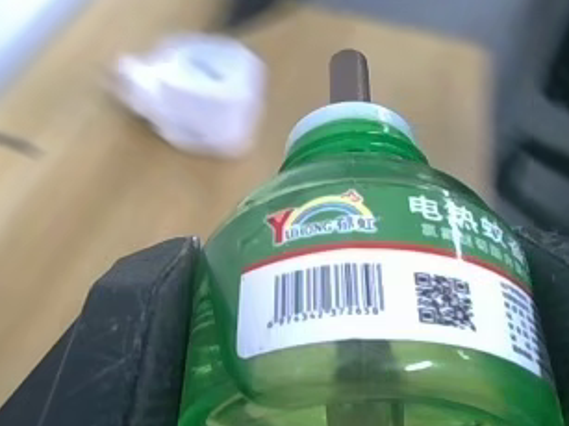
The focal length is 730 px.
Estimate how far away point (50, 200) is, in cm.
35.7
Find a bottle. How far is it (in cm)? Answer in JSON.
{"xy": [367, 382], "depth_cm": 6.6}
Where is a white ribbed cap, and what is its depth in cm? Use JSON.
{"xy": [367, 112], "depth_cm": 10.6}
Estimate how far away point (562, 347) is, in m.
0.076
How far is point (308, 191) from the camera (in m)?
0.082
